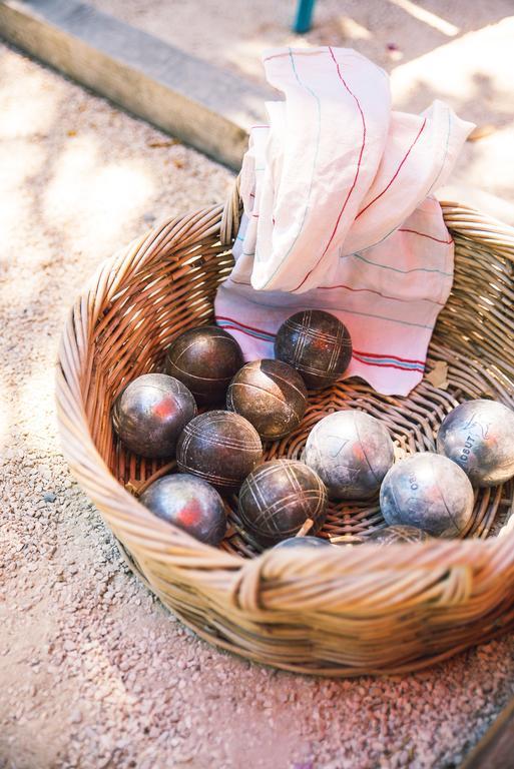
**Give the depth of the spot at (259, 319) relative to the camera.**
108.4 centimeters

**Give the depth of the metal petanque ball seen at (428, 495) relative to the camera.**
90.8 centimeters

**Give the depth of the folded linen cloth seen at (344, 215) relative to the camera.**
94.6 centimeters

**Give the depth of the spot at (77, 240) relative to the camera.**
124.3 centimeters

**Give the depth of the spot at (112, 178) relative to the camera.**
132.7 centimeters

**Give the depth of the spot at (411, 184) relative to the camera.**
96.2 centimeters

